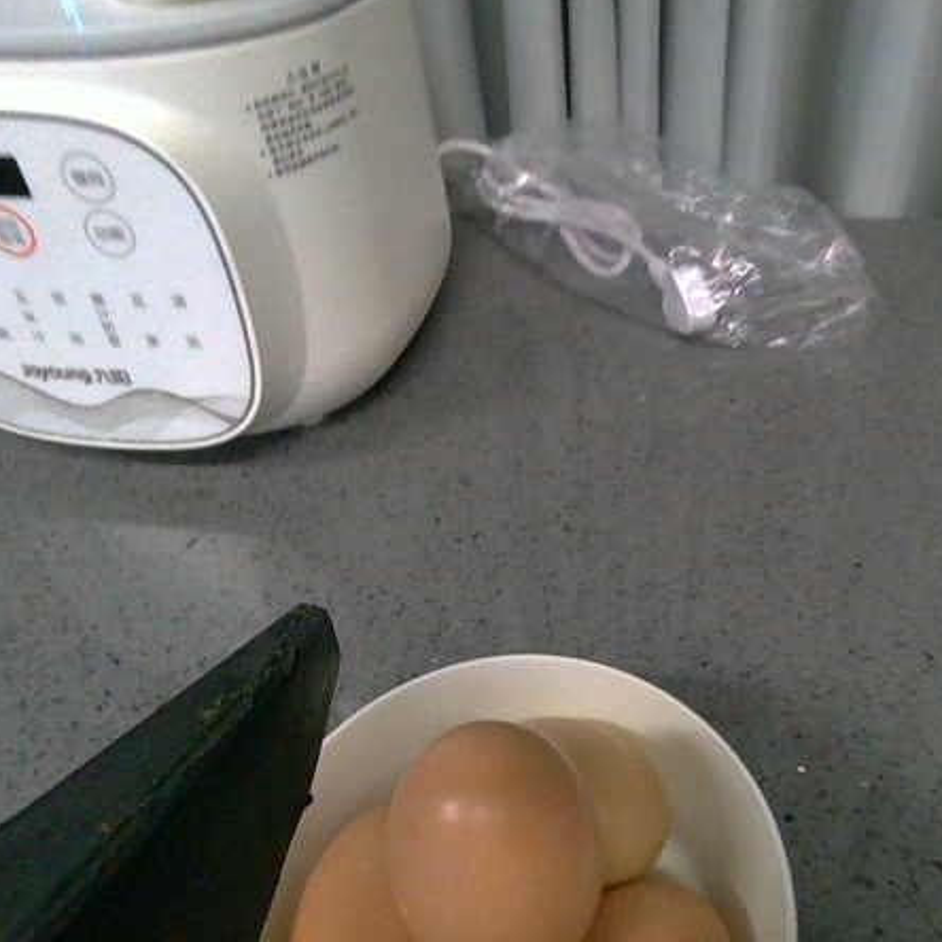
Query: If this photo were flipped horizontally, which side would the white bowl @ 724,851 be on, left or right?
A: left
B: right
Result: A
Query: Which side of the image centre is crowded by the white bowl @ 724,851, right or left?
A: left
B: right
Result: B
